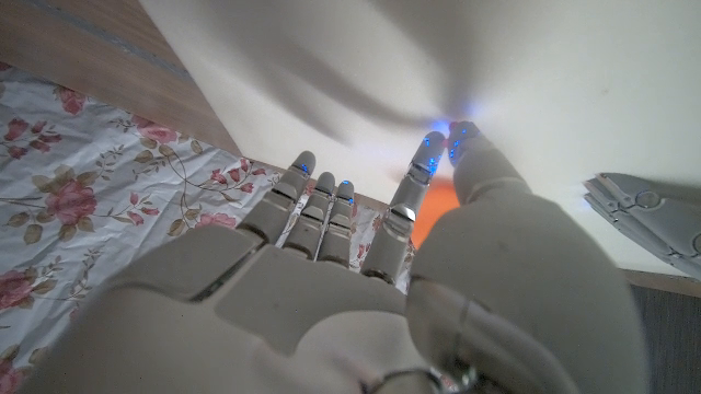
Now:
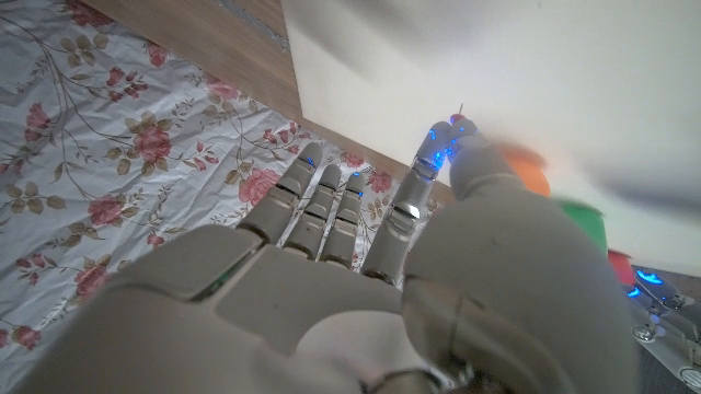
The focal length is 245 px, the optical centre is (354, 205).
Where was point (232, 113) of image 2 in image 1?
[172, 156]
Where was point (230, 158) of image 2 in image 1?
[173, 206]
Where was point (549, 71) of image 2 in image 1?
[490, 115]
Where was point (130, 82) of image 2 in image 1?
[38, 134]
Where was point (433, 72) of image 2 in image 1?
[372, 116]
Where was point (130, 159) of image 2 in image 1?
[42, 223]
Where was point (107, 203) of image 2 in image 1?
[11, 280]
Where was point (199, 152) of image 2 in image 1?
[134, 205]
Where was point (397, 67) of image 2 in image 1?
[333, 112]
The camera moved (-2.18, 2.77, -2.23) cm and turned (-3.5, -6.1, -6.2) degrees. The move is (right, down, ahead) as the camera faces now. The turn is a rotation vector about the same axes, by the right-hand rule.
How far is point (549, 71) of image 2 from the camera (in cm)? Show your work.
Same point in image 1: (490, 115)
Lens distortion: small, but non-square pixels can throw off triangulation
Estimated depth ≈ 13.8 cm
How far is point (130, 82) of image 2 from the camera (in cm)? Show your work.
Same point in image 1: (38, 134)
Lens distortion: small, but non-square pixels can throw off triangulation
Estimated depth ≈ 40.0 cm
